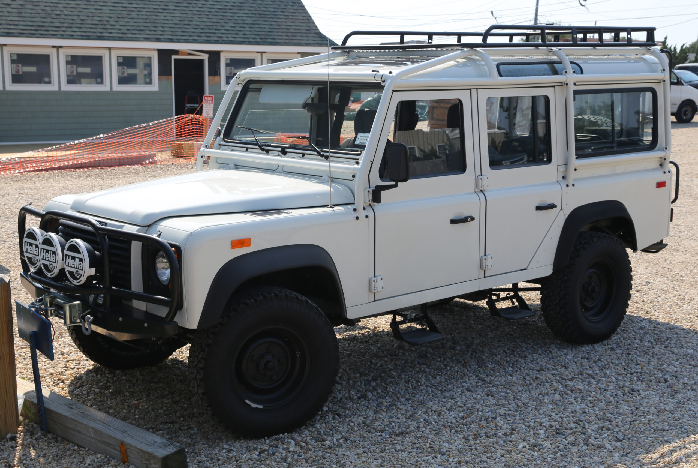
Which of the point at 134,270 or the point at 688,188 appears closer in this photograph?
the point at 134,270

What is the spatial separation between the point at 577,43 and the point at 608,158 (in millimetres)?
928

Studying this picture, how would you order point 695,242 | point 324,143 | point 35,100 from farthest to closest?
point 35,100 → point 695,242 → point 324,143

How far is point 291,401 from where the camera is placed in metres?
4.04

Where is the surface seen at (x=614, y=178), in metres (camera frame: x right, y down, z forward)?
(2.07, -0.43, 5.61)

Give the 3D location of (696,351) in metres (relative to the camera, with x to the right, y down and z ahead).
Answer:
(2.69, 0.91, 5.56)

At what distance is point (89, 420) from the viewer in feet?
12.6

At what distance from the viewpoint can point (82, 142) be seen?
17.5 metres

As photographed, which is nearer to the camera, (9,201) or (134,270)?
(134,270)

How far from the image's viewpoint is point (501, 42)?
508cm

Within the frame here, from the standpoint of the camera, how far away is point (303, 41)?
68.1ft

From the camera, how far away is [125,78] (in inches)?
739

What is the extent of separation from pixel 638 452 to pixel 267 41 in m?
17.9

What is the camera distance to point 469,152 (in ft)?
15.5

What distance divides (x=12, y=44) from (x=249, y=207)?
51.5ft

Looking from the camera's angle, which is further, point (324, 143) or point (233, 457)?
point (324, 143)

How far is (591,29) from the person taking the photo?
565 centimetres

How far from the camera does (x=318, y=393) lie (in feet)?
13.5

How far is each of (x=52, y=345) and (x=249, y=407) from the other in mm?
1272

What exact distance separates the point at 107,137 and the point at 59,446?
15500mm

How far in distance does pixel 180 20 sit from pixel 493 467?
711 inches

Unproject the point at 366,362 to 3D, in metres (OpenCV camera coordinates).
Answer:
(0.13, 0.94, 5.27)

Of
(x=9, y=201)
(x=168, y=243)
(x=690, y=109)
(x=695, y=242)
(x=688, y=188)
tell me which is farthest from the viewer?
(x=690, y=109)
